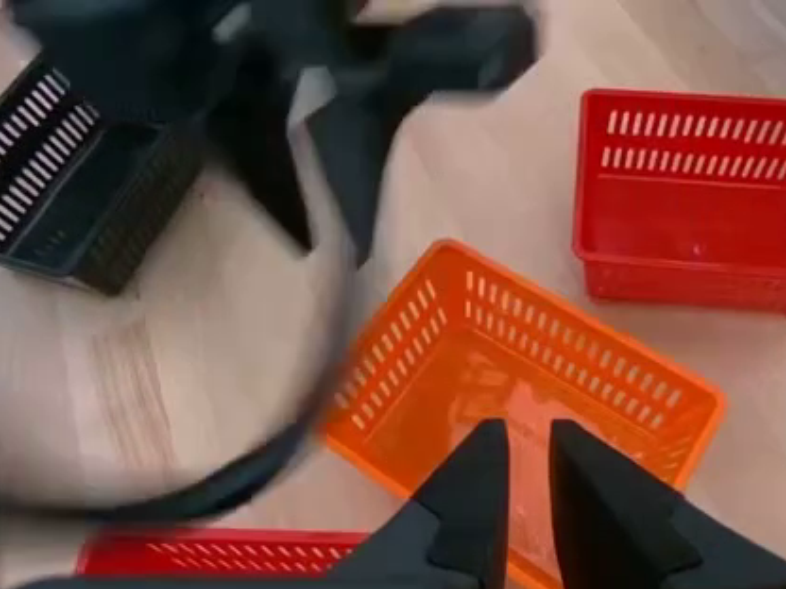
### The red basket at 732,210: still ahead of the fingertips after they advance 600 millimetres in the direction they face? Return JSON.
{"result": false}

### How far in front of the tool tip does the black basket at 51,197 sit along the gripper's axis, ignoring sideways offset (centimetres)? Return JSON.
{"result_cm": 30.1}

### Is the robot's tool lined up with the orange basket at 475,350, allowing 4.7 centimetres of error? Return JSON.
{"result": false}

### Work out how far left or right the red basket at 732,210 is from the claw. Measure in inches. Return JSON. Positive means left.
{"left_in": -5.6}

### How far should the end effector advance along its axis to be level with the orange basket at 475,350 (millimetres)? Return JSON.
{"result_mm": 211}

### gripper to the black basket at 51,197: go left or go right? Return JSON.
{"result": "left"}

